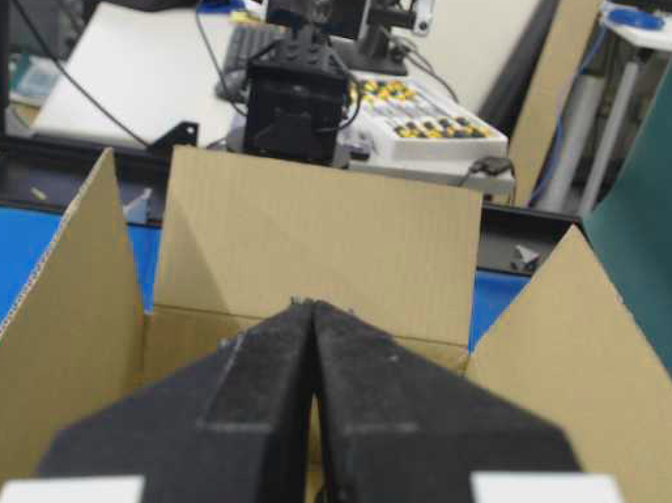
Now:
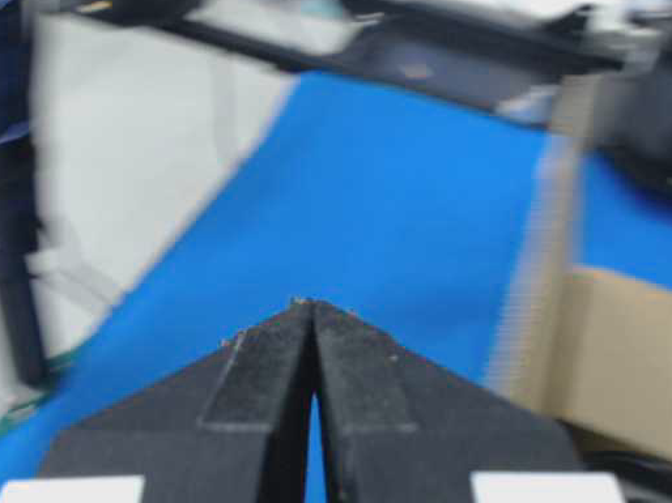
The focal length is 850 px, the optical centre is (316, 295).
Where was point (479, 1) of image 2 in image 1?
[97, 135]
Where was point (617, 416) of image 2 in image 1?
hidden
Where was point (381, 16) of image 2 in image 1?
[4, 152]
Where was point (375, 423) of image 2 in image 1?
on the gripper
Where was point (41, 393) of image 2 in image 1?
out of view
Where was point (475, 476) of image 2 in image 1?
on the gripper
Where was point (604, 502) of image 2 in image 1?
on the gripper
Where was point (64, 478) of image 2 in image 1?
on the gripper
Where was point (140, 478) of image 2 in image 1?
on the gripper
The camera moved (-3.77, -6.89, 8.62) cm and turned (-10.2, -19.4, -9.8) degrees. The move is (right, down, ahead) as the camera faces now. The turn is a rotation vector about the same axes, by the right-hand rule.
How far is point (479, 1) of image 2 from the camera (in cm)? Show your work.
Match in image 1: (97, 135)
Lens distortion: small
Corrected for the turn = (97, 135) rotated by (10.2, 19.4, 9.8) degrees = (430, -35)
Parallax in x = 430 - 479 = -49 px
Pixels from centre = 430 - 316 = 114 px
Depth = (focal length * move right - pixels from centre * move ahead) / parallax = (850 * (-3.77) - 114 * 8.62) / (-49) = (-3204.5 - 982.68) / (-49) = -4187.18 / (-49) = 85.5 cm
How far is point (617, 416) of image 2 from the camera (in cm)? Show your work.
Match in image 1: hidden, so can't triangulate
Depth ≈ 36.1 cm
